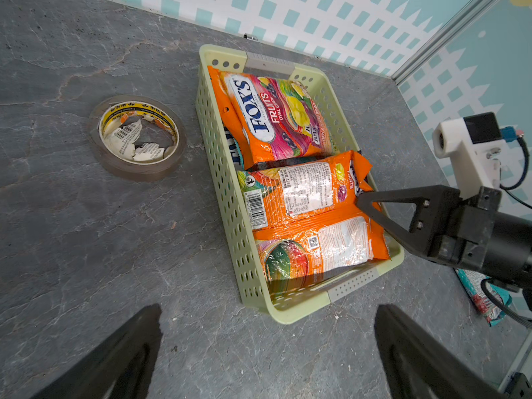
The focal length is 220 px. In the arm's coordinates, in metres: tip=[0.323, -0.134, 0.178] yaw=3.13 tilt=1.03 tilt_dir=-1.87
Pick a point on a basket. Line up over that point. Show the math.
Basket: at (290, 306)
Spot straight below the gripper: (194, 320)
Error right in the picture ≈ 0.069 m
Error up in the picture ≈ 0.011 m
Picture right, in the arm's axes = (cos(yaw), sin(yaw)) = (cos(3.13), sin(3.13)) = (-1.000, 0.012)
Picture up, in the arm's axes = (-sin(yaw), cos(yaw)) = (-0.012, -1.000)
Move = error right · picture right + error up · picture up = 0.069 · (-1.000, 0.012) + 0.011 · (-0.012, -1.000) = (-0.069, -0.010) m
New position = tip + move = (0.323, -0.134) + (-0.069, -0.010) = (0.254, -0.144) m
Length of the move = √((-0.069)² + (-0.010)²) = 0.070 m
Lined up before moving (within 0.02 m)? 0.070 ≥ 0.02, so no
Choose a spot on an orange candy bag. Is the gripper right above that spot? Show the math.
Orange candy bag: at (334, 240)
Spot straight below the gripper: (194, 320)
Error right in the picture ≈ 0.128 m
Error up in the picture ≈ 0.075 m
Picture right, in the arm's axes = (cos(yaw), sin(yaw)) = (cos(3.13), sin(3.13)) = (-1.000, 0.012)
Picture up, in the arm's axes = (-sin(yaw), cos(yaw)) = (-0.012, -1.000)
Move = error right · picture right + error up · picture up = 0.128 · (-1.000, 0.012) + 0.075 · (-0.012, -1.000) = (-0.129, -0.073) m
New position = tip + move = (0.323, -0.134) + (-0.129, -0.073) = (0.194, -0.207) m
Length of the move = √((-0.129)² + (-0.073)²) = 0.148 m
Lined up (within 0.02 m)? 0.148 ≥ 0.02, so no
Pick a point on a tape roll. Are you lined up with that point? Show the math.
Tape roll: at (141, 171)
Spot straight below the gripper: (194, 320)
Error right in the picture ≈ -0.081 m
Error up in the picture ≈ 0.135 m
Picture right, in the arm's axes = (cos(yaw), sin(yaw)) = (cos(3.13), sin(3.13)) = (-1.000, 0.012)
Picture up, in the arm's axes = (-sin(yaw), cos(yaw)) = (-0.012, -1.000)
Move = error right · picture right + error up · picture up = -0.081 · (-1.000, 0.012) + 0.135 · (-0.012, -1.000) = (0.079, -0.136) m
New position = tip + move = (0.323, -0.134) + (0.079, -0.136) = (0.402, -0.270) m
Length of the move = √(0.079² + (-0.136)²) = 0.157 m
Lined up (within 0.02 m)? 0.157 ≥ 0.02, so no
